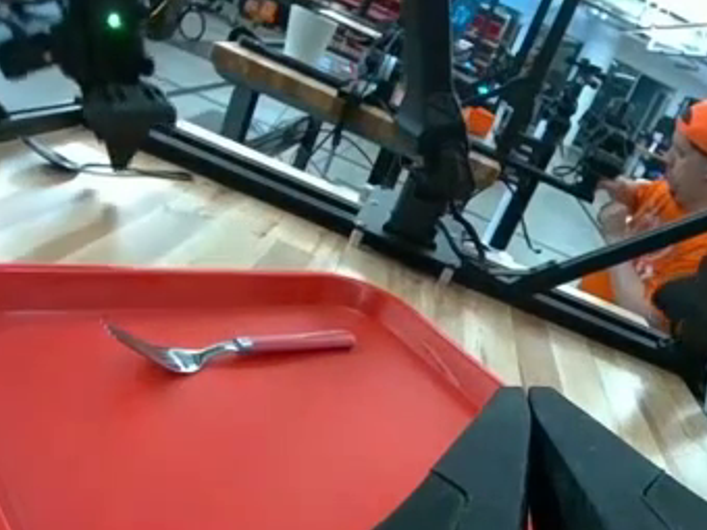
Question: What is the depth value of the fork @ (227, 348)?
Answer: 45.8 cm or so.

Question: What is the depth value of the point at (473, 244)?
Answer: 79.7 cm or so.

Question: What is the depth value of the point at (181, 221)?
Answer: 64.3 cm or so.

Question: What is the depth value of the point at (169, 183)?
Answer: 71.7 cm or so.

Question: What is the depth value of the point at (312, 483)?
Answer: 37.4 cm or so.

